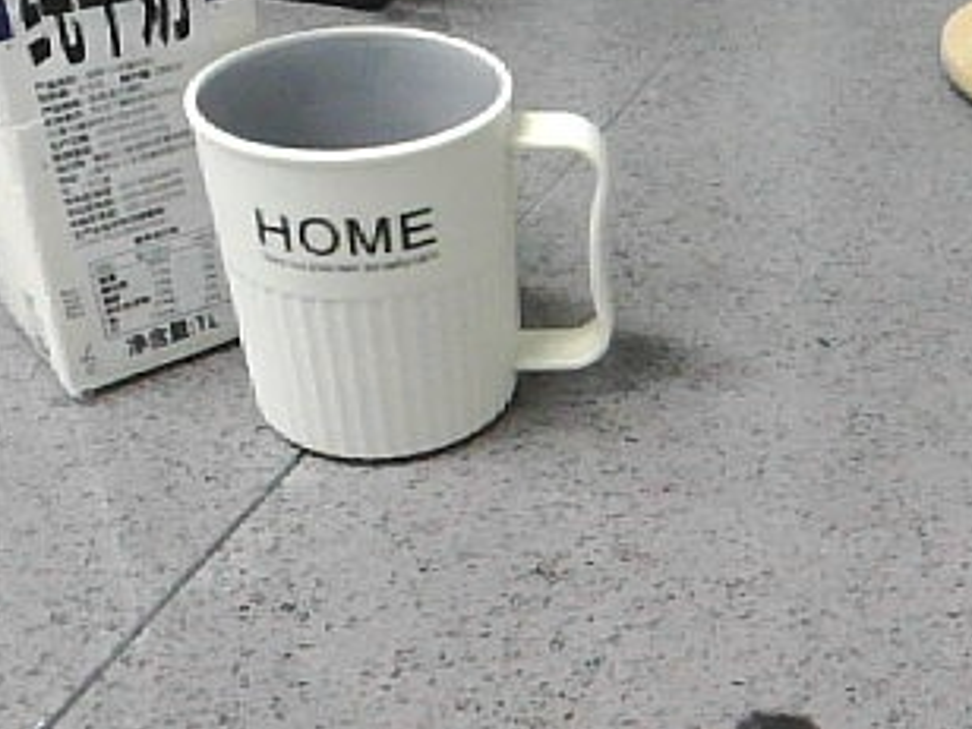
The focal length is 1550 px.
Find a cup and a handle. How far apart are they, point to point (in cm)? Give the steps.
Cup: at (392, 377), depth ≈ 41.4 cm
Handle: at (541, 130), depth ≈ 41.4 cm
Difference in the image plane ≈ 7.7 cm
Depth difference = 41.4 - 41.4 = 0.0 cm
Total distance = √(difference in the image plane² + depth difference²) = √(7.7² + 0.0²) = 7.7 cm
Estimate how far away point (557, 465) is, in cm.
43.3
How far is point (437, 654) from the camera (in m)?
0.373
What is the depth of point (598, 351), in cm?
45.1
